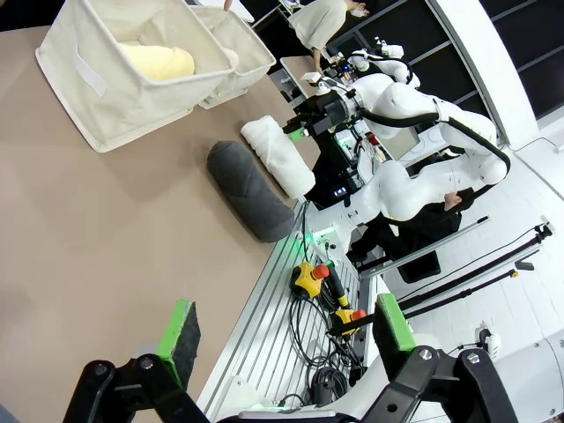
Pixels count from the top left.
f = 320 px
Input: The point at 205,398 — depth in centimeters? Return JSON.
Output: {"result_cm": 50.4}
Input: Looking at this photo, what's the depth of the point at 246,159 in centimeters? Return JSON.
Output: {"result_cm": 54.9}
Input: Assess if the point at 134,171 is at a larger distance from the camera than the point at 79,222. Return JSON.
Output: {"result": true}
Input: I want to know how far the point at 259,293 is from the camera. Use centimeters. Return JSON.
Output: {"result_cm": 76.9}
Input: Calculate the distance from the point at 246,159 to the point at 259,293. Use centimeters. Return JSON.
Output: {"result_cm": 36.1}
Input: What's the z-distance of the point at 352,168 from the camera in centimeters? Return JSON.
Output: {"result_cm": 226.6}
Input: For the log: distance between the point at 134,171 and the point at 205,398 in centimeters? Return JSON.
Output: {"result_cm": 41.0}
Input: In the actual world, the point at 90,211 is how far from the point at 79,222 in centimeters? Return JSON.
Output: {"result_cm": 2.3}
